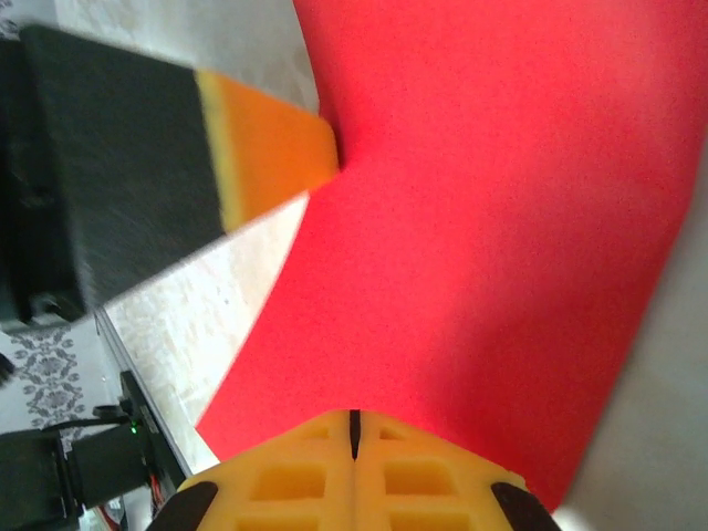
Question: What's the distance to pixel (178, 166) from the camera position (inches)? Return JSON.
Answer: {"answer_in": 3.6}

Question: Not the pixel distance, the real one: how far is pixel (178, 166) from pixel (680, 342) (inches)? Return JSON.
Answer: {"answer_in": 3.7}

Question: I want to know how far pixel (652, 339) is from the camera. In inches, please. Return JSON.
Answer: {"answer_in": 2.7}

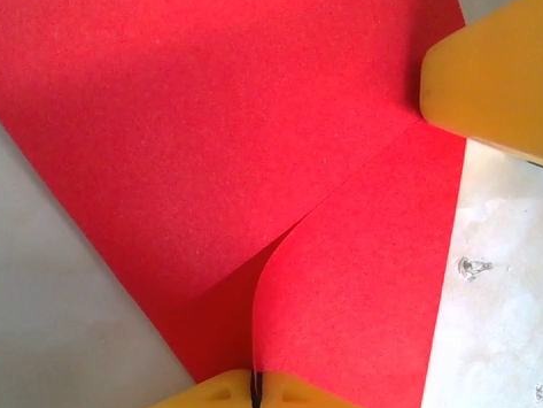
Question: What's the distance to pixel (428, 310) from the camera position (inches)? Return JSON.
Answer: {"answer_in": 4.4}

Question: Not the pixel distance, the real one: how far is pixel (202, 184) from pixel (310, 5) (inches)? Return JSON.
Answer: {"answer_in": 1.6}

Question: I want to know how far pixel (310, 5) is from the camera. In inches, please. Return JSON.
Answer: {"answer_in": 3.6}

